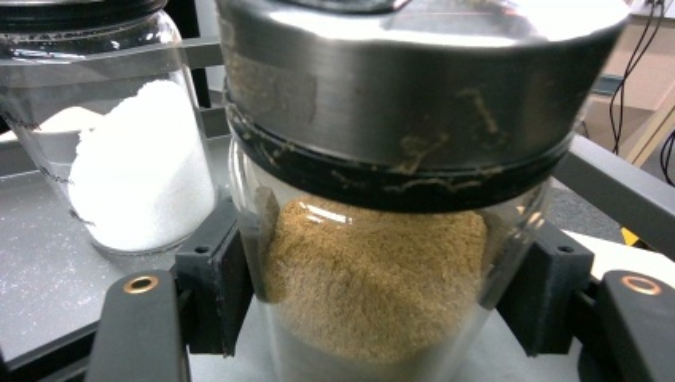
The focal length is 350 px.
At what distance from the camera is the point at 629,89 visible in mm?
1263

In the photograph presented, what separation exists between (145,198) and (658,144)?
1846 mm

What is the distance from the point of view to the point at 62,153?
0.140 metres

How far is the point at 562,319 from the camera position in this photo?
8.0cm

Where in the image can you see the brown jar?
(374, 239)

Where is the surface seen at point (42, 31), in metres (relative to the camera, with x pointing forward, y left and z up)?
(0.115, 0.098, 0.053)

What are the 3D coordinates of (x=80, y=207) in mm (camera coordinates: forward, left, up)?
(159, 119, -8)

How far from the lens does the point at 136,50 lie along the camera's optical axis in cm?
12.8

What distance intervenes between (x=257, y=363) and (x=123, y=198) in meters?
0.093

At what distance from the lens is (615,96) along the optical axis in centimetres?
128.6

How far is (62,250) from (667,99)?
174.6cm

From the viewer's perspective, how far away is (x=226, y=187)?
22.5 centimetres

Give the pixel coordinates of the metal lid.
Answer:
[398,72]

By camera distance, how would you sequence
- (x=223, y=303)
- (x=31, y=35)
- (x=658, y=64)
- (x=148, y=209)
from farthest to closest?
(x=658, y=64) → (x=148, y=209) → (x=31, y=35) → (x=223, y=303)

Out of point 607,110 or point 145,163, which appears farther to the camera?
point 607,110

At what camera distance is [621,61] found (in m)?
1.225

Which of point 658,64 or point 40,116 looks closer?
point 40,116

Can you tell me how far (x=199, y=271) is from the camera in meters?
0.074

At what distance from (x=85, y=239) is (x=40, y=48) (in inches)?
4.23
